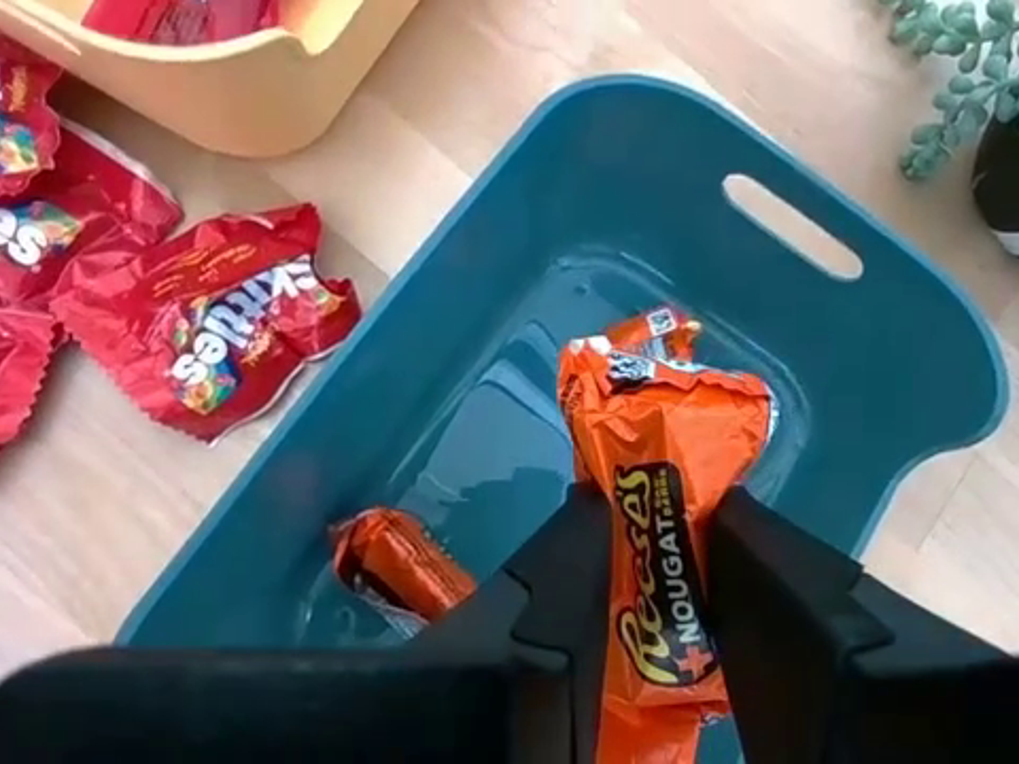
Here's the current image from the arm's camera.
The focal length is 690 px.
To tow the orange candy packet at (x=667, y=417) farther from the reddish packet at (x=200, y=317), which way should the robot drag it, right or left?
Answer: right
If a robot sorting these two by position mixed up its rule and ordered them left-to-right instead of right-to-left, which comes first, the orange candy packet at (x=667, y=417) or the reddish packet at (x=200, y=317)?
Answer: the reddish packet
